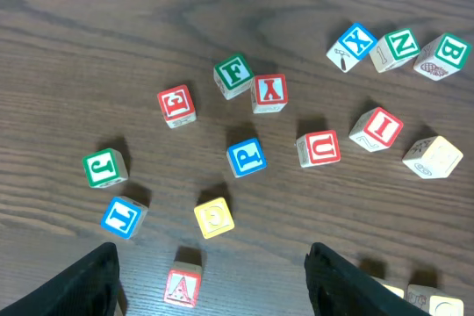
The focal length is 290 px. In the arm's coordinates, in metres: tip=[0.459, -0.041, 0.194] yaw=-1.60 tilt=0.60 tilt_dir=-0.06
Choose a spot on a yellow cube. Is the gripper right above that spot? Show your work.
Yellow cube: pixel (212, 213)
Spot straight below the gripper: (204, 221)
Error right in the picture ~ 0.007 m
Error up in the picture ~ 0.007 m
Picture right, in the arm's axes = (cos(yaw), sin(yaw)) = (cos(-1.60), sin(-1.60)) = (-0.029, -1.000)
Picture up, in the arm's axes = (-sin(yaw), cos(yaw)) = (1.000, -0.029)
Move = error right * picture right + error up * picture up = 0.007 * (-0.029, -1.000) + 0.007 * (1.000, -0.029) = (0.007, -0.007) m
Target = tip + move = (0.459, -0.041) + (0.007, -0.007) = (0.466, -0.048) m
Length of the move = sqrt(0.007**2 + (-0.007)**2) = 0.010 m
Lined up (within 0.02 m)? 0.010 < 0.02, so yes
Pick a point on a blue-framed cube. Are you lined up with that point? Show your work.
Blue-framed cube: pixel (246, 154)
Spot straight below the gripper: (204, 221)
Error right in the picture ~ 0.037 m
Error up in the picture ~ 0.062 m
Picture right, in the arm's axes = (cos(yaw), sin(yaw)) = (cos(-1.60), sin(-1.60)) = (-0.029, -1.000)
Picture up, in the arm's axes = (-sin(yaw), cos(yaw)) = (1.000, -0.029)
Move = error right * picture right + error up * picture up = 0.037 * (-0.029, -1.000) + 0.062 * (1.000, -0.029) = (0.061, -0.039) m
Target = tip + move = (0.459, -0.041) + (0.061, -0.039) = (0.520, -0.080) m
Length of the move = sqrt(0.061**2 + (-0.039)**2) = 0.072 m
Lined up (within 0.02 m)? 0.072 >= 0.02, so no
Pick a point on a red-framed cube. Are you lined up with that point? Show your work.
Red-framed cube: pixel (175, 101)
Spot straight below the gripper: (204, 221)
Error right in the picture ~ -0.029 m
Error up in the picture ~ 0.113 m
Picture right, in the arm's axes = (cos(yaw), sin(yaw)) = (cos(-1.60), sin(-1.60)) = (-0.029, -1.000)
Picture up, in the arm's axes = (-sin(yaw), cos(yaw)) = (1.000, -0.029)
Move = error right * picture right + error up * picture up = -0.029 * (-0.029, -1.000) + 0.113 * (1.000, -0.029) = (0.114, 0.026) m
Target = tip + move = (0.459, -0.041) + (0.114, 0.026) = (0.573, -0.015) m
Length of the move = sqrt(0.114**2 + 0.026**2) = 0.117 m
Lined up (within 0.02 m)? 0.117 >= 0.02, so no
